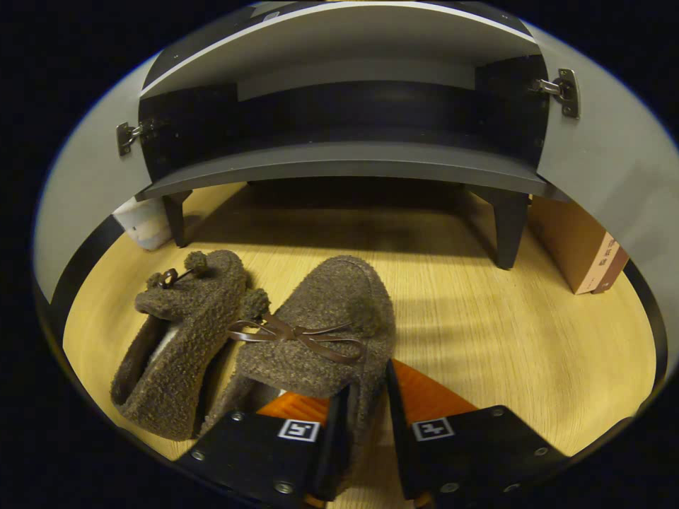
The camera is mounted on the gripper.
Report the depth value at pixel (213,184).
=> Approximately 18.6 centimetres
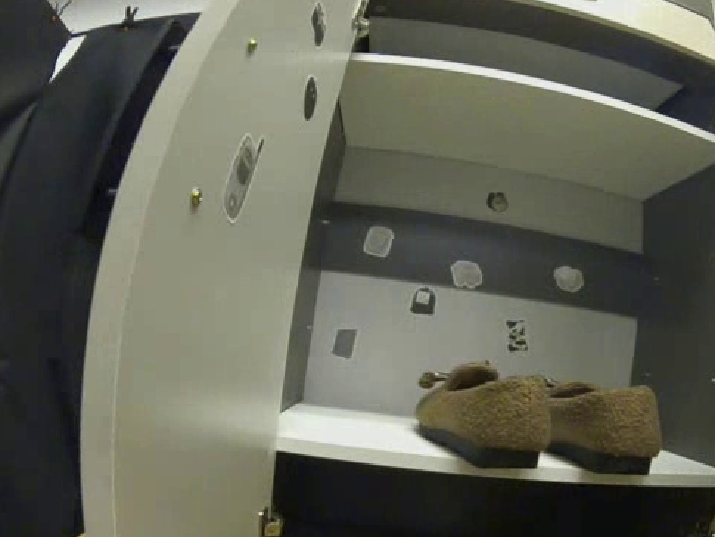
Report the depth value at pixel (706,366).
=> Approximately 43.8 centimetres
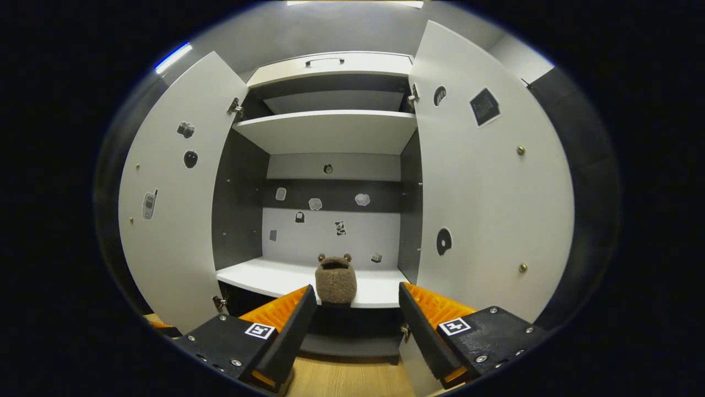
Report the depth value at pixel (379,110).
=> Approximately 56.6 centimetres
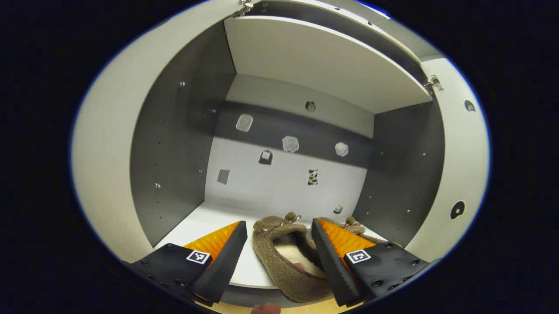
Report the depth value at pixel (229,133).
=> Approximately 35.0 centimetres
